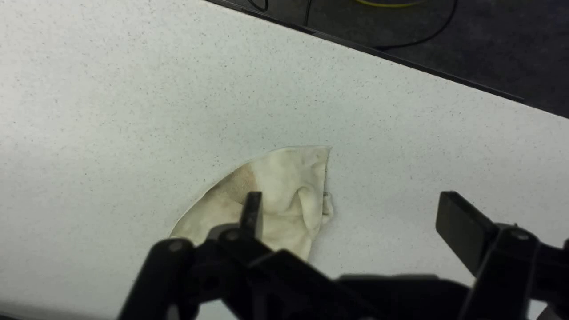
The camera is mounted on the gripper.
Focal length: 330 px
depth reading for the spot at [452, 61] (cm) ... 123.4
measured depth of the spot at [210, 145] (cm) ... 48.7
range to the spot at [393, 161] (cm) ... 50.5
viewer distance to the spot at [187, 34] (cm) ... 41.8
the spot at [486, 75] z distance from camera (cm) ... 126.1
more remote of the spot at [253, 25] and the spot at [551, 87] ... spot at [551, 87]
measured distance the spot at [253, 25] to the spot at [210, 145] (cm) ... 18.0
